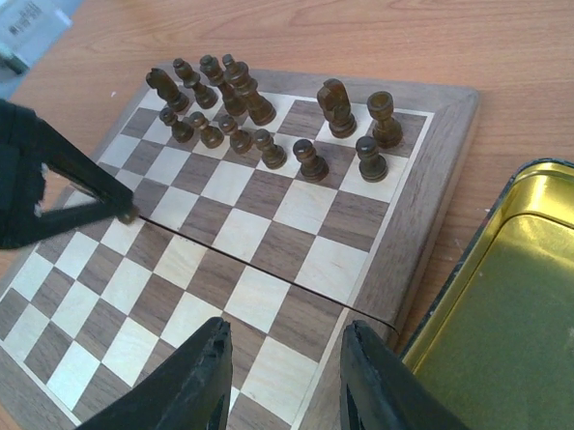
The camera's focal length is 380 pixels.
In the real scene, the spot at pixel (394, 364) and the spot at pixel (143, 39) are separated by 48.7 centimeters, point to point.
In the real scene, the spot at pixel (136, 316) and the spot at pixel (307, 239) are separated by 11.5 centimeters, point to point.
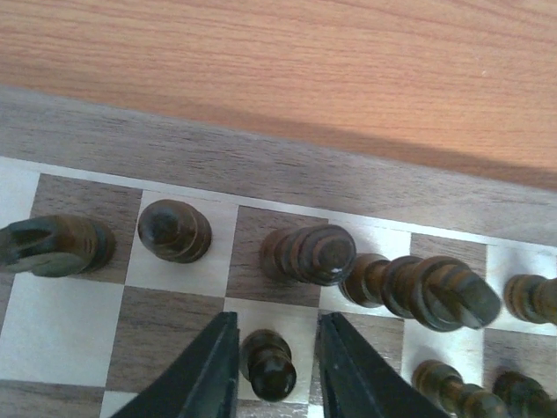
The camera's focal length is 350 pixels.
In the real scene, the spot at pixel (482, 98) and the spot at pixel (426, 87) are separated by 3.0 centimeters, point to point.
In the real scene, the spot at pixel (93, 89) and the spot at pixel (35, 247) are separated by 8.9 centimeters, point to point.
